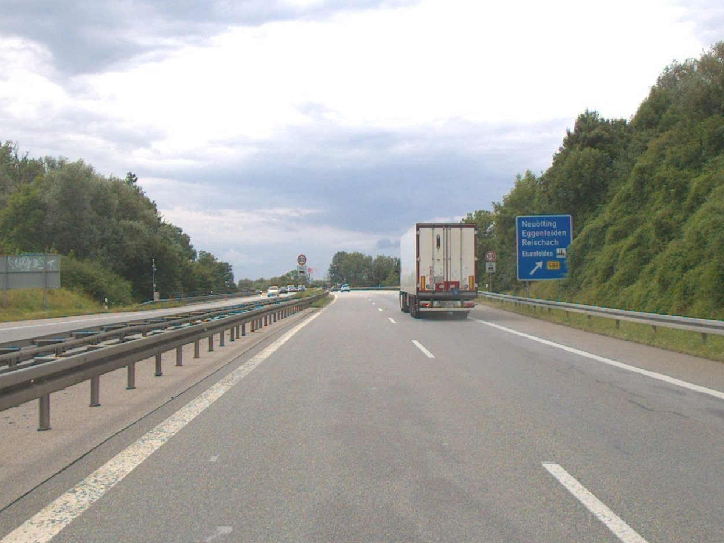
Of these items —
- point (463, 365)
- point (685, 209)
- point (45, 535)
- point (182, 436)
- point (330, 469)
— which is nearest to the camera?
point (45, 535)

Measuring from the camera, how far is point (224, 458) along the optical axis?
835cm

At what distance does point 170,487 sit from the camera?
7.05 meters

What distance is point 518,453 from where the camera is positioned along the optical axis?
8654mm

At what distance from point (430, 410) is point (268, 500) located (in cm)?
514

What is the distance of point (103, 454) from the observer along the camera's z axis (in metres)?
8.50

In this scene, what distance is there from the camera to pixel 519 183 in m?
78.9

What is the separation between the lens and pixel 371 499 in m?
6.81

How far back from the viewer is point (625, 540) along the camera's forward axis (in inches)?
224

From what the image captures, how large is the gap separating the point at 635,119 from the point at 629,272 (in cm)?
2864

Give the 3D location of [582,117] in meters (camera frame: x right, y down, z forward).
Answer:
(15.32, -10.14, 65.22)

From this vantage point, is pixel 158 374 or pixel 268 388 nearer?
pixel 268 388

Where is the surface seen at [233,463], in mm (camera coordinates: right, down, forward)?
(-1105, 1569, 8069)

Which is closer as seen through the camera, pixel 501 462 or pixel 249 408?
pixel 501 462

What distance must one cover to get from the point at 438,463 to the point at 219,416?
3.64 metres

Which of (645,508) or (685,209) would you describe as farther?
(685,209)

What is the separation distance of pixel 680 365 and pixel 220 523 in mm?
14323

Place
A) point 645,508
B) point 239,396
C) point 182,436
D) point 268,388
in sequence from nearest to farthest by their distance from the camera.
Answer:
1. point 645,508
2. point 182,436
3. point 239,396
4. point 268,388

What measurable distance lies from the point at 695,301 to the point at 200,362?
69.6 feet

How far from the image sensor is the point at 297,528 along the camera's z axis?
593cm

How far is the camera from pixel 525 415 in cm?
1126

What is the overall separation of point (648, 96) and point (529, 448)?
66495 millimetres

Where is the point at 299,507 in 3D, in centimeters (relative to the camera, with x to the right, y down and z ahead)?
(-44, 155, 649)
